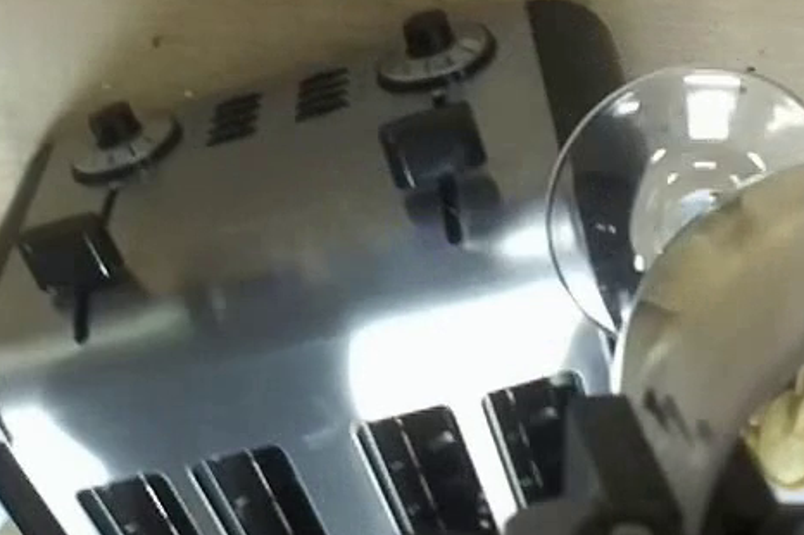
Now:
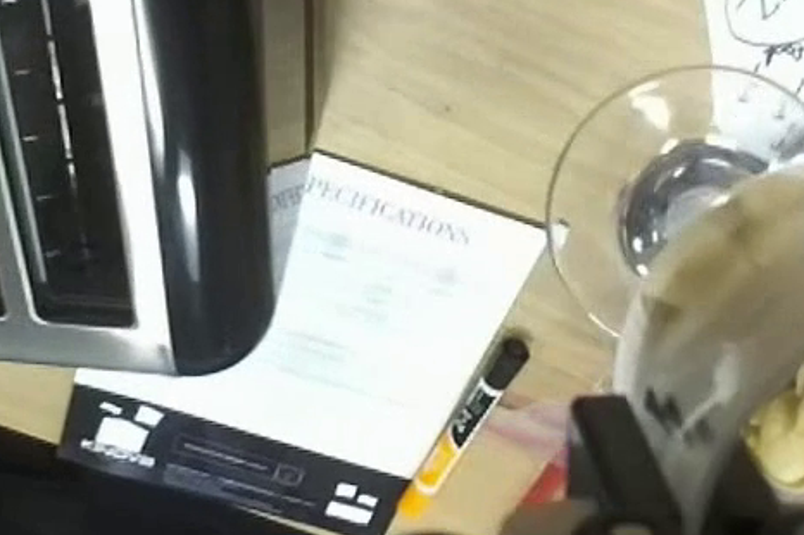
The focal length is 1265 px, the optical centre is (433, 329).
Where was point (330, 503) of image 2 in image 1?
out of view
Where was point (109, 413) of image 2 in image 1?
out of view
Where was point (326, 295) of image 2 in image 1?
hidden
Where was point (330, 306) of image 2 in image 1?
hidden
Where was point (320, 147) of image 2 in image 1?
hidden
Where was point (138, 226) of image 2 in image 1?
hidden
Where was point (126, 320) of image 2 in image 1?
out of view
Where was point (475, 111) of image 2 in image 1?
out of view
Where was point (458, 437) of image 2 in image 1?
out of view
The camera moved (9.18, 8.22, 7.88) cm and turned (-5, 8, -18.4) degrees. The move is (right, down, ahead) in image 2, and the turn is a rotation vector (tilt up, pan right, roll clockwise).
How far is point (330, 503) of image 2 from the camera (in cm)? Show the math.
In image 1: out of view, so can't triangulate
Estimated depth: about 80.3 cm
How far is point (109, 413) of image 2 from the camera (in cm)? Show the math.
In image 1: out of view, so can't triangulate
Estimated depth: about 76.7 cm
